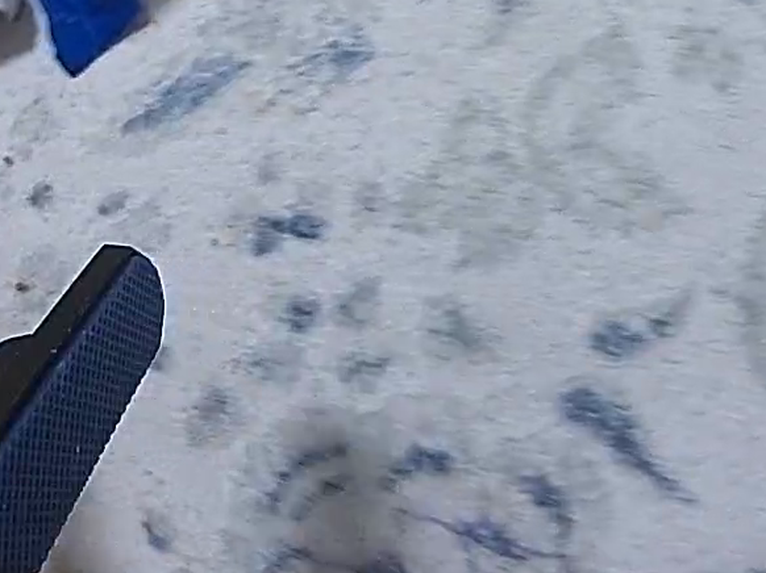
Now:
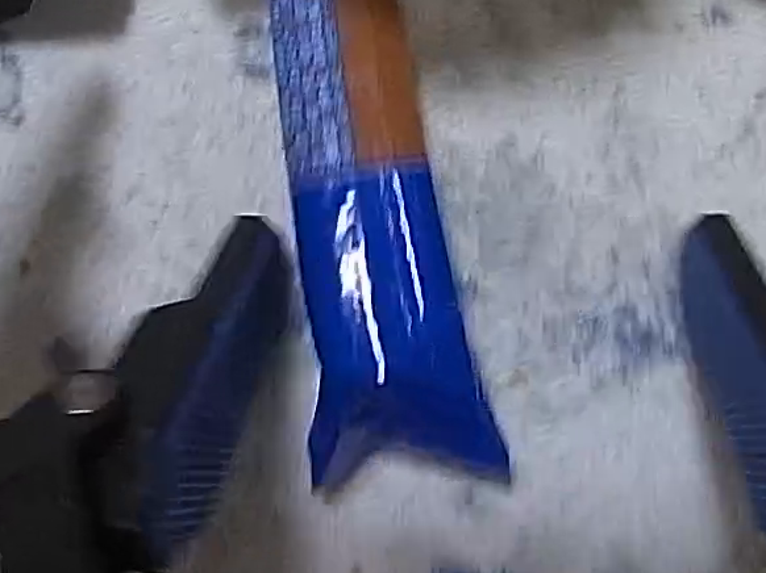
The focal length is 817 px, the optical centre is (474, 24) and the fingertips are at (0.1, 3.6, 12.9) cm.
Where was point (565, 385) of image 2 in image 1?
[306, 95]
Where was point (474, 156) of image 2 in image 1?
[236, 1]
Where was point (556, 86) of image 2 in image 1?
out of view
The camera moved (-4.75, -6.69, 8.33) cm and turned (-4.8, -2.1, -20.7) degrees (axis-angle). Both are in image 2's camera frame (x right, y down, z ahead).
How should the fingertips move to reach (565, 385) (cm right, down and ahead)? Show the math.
Same point in image 1: (306, 95)
Lens distortion: significant, but it mostly cancels in the depth
Without the rotation = (306, 95) rotated by (4.8, 2.1, 20.7) degrees = (335, -30)
Parallax in y = -30 - 385 = -415 px
Pixels from centre = -30 - 24 = -54 px
Depth = (focal length * move down - pixels from centre * move ahead) / parallax = (817 * (-6.69) - (-54) * 8.33) / (-415) = (-5465.73 - (-449.82)) / (-415) = -5015.91 / (-415) = 12.1 cm
Right of the camera ≈ 1.5 cm
Down from the camera ≈ 5.8 cm
Offset = (right, down, depth) - fingertips = (1.5, 5.8, 12.1) - (0.1, 3.6, 12.9) = (1.4, 2.2, -0.8) cm
Would closing now pinch that exact spot? no
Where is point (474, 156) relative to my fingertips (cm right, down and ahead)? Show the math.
Same point in image 1: (236, 1)
Lens distortion: small
Without the rotation = (236, 1) rotated by (4.8, 2.1, 20.7) degrees = (301, -143)
Parallax in y = -143 - 156 = -299 px
Pixels from centre = -143 - 24 = -167 px
Depth = (focal length * move down - pixels from centre * move ahead) / parallax = (817 * (-6.69) - (-167) * 8.33) / (-299) = (-5465.73 - (-1391.11)) / (-299) = -4074.62 / (-299) = 13.6 cm
Right of the camera = (x - centre x) * depth / focal length = (474 - 474) * 13.6 / 817 = 0.0 cm
Down from the camera = (y - centre y) * depth / focal length = (156 - 24) * 13.6 / 817 = 2.2 cm
Offset = (right, down, depth) - fingertips = (0.0, 2.2, 13.6) - (0.1, 3.6, 12.9) = (-0.1, -1.4, 0.7) cm
Would closing now pinch that exact spot? maybe
